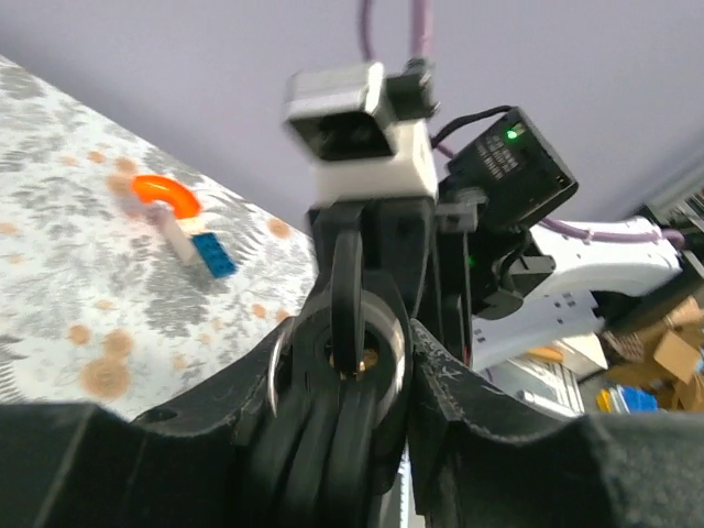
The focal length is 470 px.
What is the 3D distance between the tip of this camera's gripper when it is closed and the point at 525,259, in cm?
23.2

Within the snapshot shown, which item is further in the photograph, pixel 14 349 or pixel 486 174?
pixel 14 349

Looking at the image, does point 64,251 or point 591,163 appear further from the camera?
point 591,163

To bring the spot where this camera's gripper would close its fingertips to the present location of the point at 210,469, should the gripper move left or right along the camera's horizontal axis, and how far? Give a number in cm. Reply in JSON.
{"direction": "left", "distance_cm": 1.7}

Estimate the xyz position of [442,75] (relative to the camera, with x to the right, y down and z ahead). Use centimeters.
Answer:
(12.4, -25.8, 64.6)

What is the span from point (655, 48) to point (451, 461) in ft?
2.350

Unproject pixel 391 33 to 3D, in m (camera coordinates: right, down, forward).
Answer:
(0.051, -0.303, 0.621)

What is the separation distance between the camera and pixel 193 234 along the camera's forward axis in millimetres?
607

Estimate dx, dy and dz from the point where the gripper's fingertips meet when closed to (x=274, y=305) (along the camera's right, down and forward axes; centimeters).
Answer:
(-10.9, 3.8, 52.0)

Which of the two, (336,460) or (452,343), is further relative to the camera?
(452,343)

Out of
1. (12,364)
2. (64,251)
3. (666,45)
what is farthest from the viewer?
(666,45)

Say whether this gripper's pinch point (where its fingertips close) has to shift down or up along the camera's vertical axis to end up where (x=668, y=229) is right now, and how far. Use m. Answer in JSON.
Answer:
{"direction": "up", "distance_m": 0.055}

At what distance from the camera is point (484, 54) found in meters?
0.621

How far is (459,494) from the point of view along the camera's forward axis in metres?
0.064

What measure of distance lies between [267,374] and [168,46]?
69.2 cm

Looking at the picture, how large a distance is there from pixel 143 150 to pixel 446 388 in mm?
720

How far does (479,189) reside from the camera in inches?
10.63

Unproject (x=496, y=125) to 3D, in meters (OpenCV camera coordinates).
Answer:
(0.083, -0.079, 0.269)

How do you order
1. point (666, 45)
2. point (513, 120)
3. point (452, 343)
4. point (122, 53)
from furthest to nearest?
point (122, 53) > point (666, 45) > point (513, 120) > point (452, 343)

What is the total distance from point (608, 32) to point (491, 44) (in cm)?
14.6

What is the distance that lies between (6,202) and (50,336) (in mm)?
175

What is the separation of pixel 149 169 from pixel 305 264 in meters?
0.268

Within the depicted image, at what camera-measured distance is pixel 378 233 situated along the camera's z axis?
20.8cm

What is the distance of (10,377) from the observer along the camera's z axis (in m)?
0.432

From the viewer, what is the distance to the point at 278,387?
9.7 cm

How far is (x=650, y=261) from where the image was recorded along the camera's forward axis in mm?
414

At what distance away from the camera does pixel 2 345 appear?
444 mm
